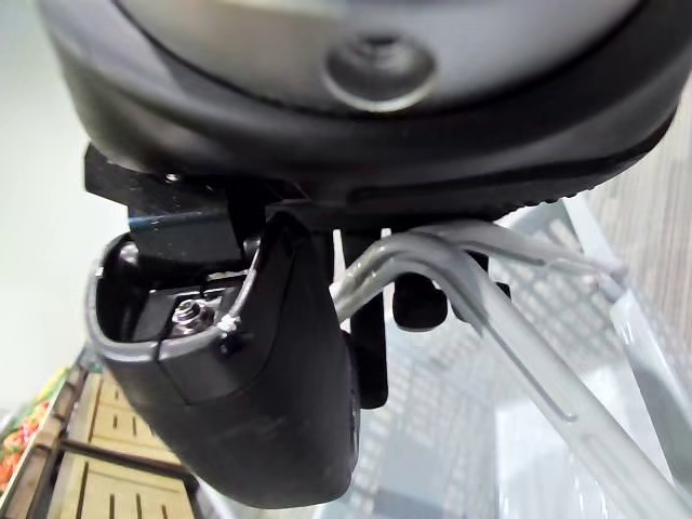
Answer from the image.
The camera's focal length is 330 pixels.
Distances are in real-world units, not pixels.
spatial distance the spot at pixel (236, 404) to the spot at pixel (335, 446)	3.3 cm.
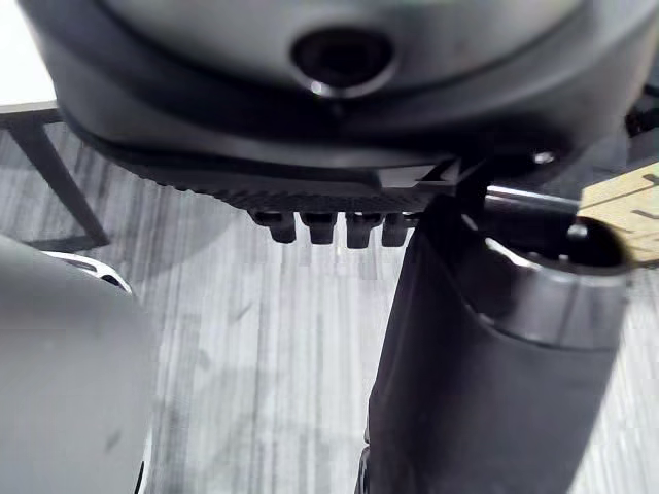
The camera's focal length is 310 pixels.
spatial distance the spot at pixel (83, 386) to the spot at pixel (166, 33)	12.6 cm.
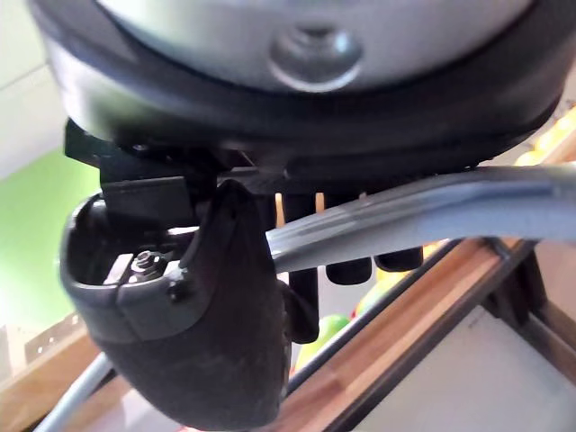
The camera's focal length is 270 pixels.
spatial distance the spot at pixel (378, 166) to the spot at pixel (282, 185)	2.7 cm.
